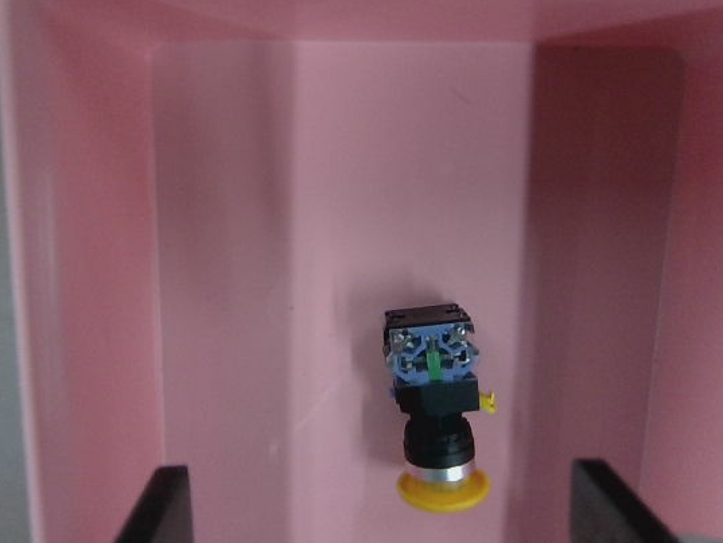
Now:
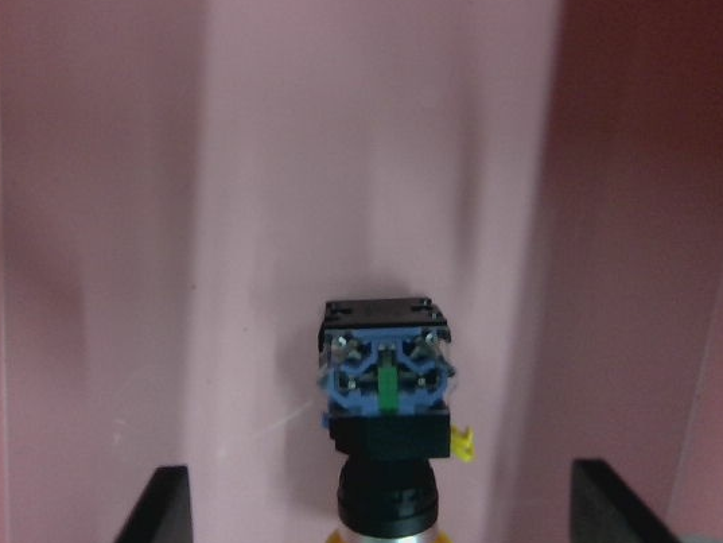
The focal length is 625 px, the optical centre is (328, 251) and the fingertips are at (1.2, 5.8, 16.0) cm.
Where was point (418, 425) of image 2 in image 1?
[456, 389]
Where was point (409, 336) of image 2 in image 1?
[446, 329]
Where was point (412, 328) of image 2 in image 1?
[447, 324]
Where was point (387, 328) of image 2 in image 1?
[430, 325]
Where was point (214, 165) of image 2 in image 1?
[302, 223]
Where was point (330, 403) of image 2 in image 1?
[395, 379]
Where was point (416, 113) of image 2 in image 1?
[438, 180]
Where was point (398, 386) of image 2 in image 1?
[441, 363]
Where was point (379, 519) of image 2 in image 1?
[434, 455]
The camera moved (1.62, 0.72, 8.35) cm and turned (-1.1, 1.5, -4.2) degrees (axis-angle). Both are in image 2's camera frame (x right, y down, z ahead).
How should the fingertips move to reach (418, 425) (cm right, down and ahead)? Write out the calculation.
Match in image 1: (456, 389)
Lens distortion: small
Without the rotation = (456, 389) rotated by (1.1, -1.5, 4.2) degrees = (429, 384)
Parallax in y = 384 - 425 = -41 px
Pixels from centre = 384 - 251 = 133 px
Depth = (focal length × move down - pixels from centre × move ahead) / parallax = (625 × 0.72 - 133 × 8.35) / (-41) = (450 - 1110.55) / (-41) = -660.55 / (-41) = 16.1 cm
Right of the camera = (x - centre x) × depth / focal length = (418 - 328) × 16.1 / 625 = 2.3 cm
Down from the camera = (y - centre y) × depth / focal length = (425 - 251) × 16.1 / 625 = 4.5 cm
From the fingertips = (right, down, depth) - fingertips = (2.3, 4.5, 16.1) - (1.2, 5.8, 16.0) = (1.1, -1.3, 0.1) cm
Is that point where the fingertips would close? maybe
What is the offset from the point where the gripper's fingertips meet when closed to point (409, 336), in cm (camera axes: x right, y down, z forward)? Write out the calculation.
Match in image 1: (446, 329)
Lens distortion: small
Without the rotation = (446, 329) rotated by (1.1, -1.5, 4.2) degrees = (423, 324)
Parallax in x = 423 - 409 = 14 px
Pixels from centre = 423 - 328 = 95 px
Depth = (focal length × move right - pixels from centre × move ahead) / parallax = (625 × 1.62 - 95 × 8.35) / 14 = (1012.5 - 793.25) / 14 = 219.25 / 14 = 15.7 cm
Right of the camera = (x - centre x) × depth / focal length = (409 - 328) × 15.7 / 625 = 2.0 cm
Down from the camera = (y - centre y) × depth / focal length = (336 - 251) × 15.7 / 625 = 2.1 cm
From the fingertips = (right, down, depth) - fingertips = (2.0, 2.1, 15.7) - (1.2, 5.8, 16.0) = (0.8, -3.7, -0.3) cm
Is that point where the fingertips would close? no
